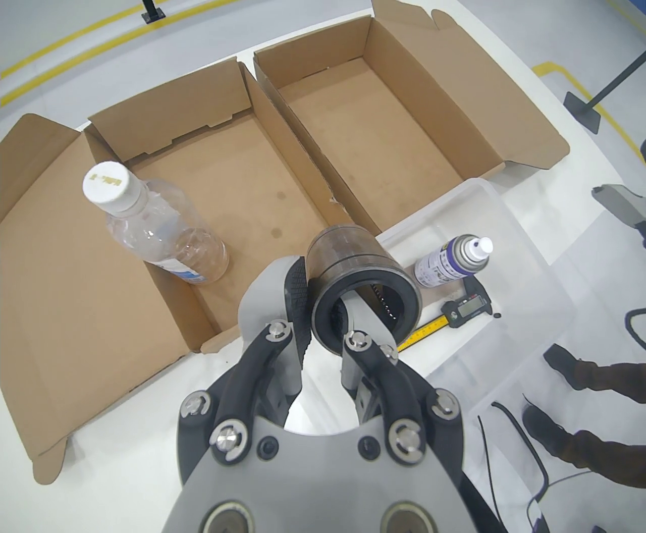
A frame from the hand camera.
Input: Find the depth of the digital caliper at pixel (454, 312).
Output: 32.2cm.
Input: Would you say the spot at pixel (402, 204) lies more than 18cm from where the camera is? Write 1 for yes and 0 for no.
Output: 1
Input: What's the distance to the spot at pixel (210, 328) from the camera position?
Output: 29.3cm.
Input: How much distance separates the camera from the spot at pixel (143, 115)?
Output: 29.8cm.
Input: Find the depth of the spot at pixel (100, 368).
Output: 24.9cm.
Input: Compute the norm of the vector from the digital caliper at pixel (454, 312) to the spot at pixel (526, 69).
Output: 57.0cm.
